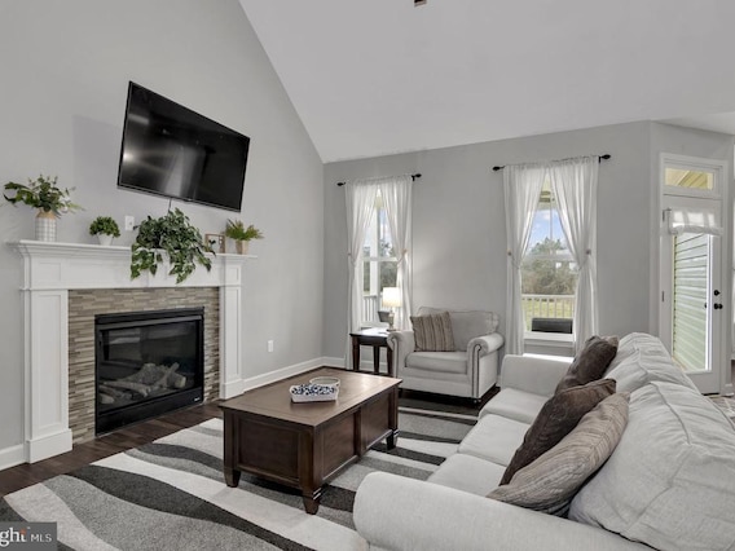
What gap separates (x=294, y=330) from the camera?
17.5ft

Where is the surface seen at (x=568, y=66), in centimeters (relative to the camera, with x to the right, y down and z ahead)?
(187, -194, 396)

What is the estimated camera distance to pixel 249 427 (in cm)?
244

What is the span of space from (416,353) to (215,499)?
2402mm

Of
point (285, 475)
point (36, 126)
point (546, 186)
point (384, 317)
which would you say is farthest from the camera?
point (384, 317)

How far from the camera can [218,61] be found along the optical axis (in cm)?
431

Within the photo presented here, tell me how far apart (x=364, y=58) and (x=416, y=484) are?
433cm

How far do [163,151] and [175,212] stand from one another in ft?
1.71

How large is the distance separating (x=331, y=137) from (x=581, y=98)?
2.85 m

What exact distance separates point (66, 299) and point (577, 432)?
10.8 ft

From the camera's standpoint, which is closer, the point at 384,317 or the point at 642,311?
the point at 642,311

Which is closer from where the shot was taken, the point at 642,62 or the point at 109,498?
the point at 109,498

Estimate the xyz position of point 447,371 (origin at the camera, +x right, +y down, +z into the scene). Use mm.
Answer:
(769, 928, 4136)

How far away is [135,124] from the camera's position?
329 centimetres

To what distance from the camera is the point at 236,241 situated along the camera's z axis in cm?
447

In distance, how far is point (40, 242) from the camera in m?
2.88

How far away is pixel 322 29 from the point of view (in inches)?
173

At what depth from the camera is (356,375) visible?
3.21 meters

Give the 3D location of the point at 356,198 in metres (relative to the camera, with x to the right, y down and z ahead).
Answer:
(-0.14, -0.99, 5.59)

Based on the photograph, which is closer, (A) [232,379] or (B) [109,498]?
(B) [109,498]

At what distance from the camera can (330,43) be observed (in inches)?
177

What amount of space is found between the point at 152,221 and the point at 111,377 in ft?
4.14

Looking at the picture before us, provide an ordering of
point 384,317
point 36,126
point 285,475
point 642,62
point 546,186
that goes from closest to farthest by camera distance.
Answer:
point 285,475 < point 36,126 < point 642,62 < point 546,186 < point 384,317
